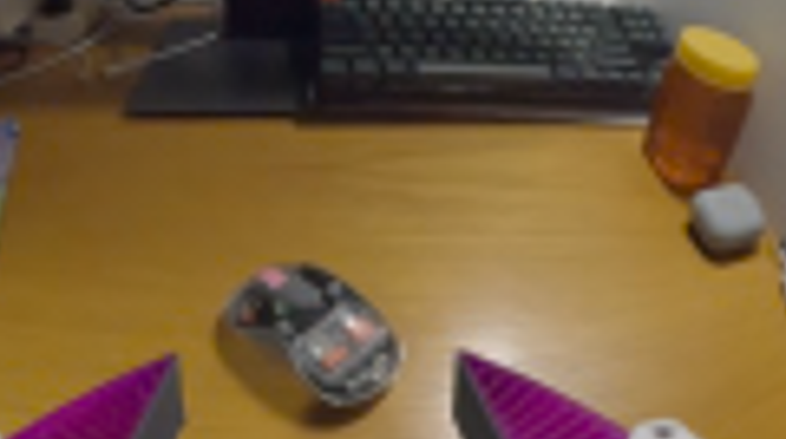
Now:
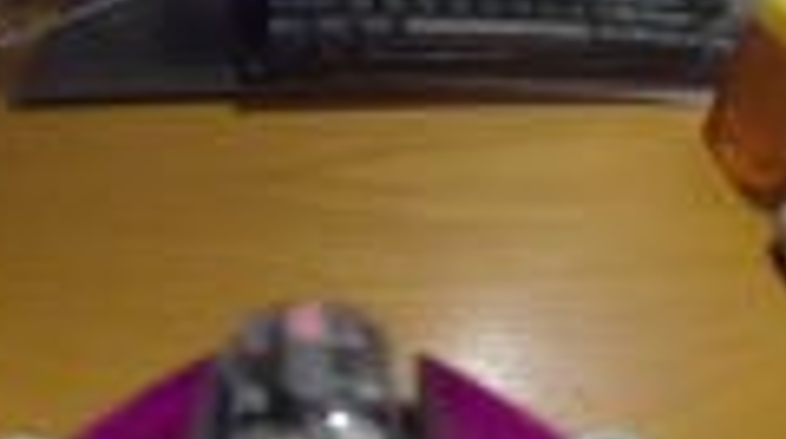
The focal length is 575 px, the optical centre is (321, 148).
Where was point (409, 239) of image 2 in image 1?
[416, 207]
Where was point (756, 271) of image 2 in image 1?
[673, 240]
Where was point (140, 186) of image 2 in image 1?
[232, 172]
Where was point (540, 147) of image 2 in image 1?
[511, 154]
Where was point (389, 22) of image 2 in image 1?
[404, 66]
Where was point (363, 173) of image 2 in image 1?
[385, 167]
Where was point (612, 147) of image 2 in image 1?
[567, 155]
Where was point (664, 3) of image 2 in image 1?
[616, 50]
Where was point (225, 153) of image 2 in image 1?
[290, 153]
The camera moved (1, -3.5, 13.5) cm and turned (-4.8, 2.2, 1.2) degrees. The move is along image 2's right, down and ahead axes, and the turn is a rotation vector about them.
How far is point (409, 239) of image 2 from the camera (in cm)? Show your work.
Match in image 1: (416, 207)
Lens distortion: small
Without the rotation = (416, 207) rotated by (4.8, -2.2, -1.2) degrees = (394, 157)
Shift in y = 157 - 239 = -82 px
Pixels from centre = 157 - 148 = 9 px
Depth = (focal length * move down - pixels from centre * move ahead) / shift = (575 * (-3.5) - 9 * 13.5) / (-82) = (-2012.5 - 121.5) / (-82) = -2134 / (-82) = 26.0 cm
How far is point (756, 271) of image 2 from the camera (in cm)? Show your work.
Match in image 1: (673, 240)
Lens distortion: too large to triangulate
Estimated depth: about 23.7 cm
